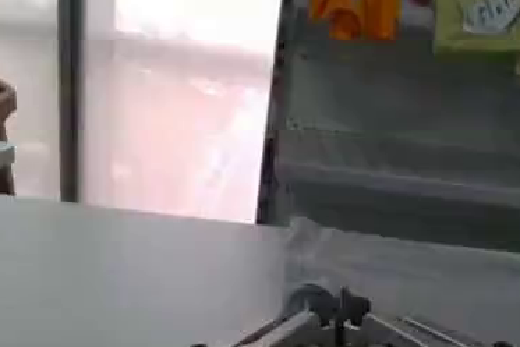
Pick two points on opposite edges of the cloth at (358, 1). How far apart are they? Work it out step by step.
Real size ≈ 18.0 cm
Edges: (311, 1), (400, 1)
Size in pixels = 400 - 311 = 89 px
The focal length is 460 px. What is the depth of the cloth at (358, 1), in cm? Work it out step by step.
Distance = focal length · real size / size in pixels = 460 · 18.0 / 89 = 93.0 cm
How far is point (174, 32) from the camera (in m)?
1.490
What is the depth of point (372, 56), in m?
1.312
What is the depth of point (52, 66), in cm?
153.2
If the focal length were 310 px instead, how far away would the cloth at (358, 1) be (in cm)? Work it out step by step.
Distance = focal length · real size / size in pixels = 310 · 18.0 / 89 = 62.7 cm
